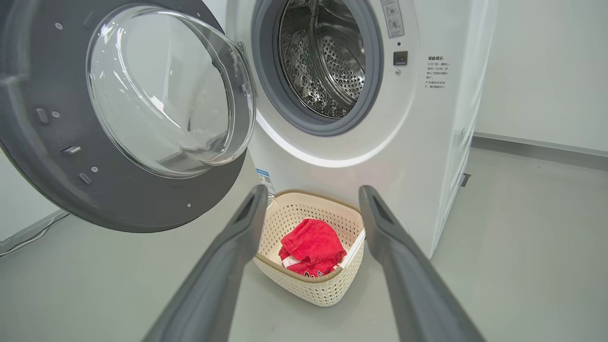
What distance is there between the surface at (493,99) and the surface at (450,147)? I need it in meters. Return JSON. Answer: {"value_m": 0.590}
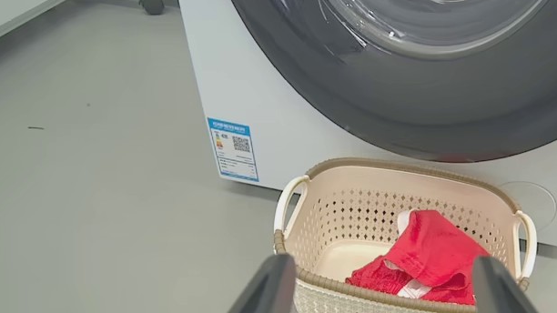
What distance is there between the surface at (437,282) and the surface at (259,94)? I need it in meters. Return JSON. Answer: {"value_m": 0.337}
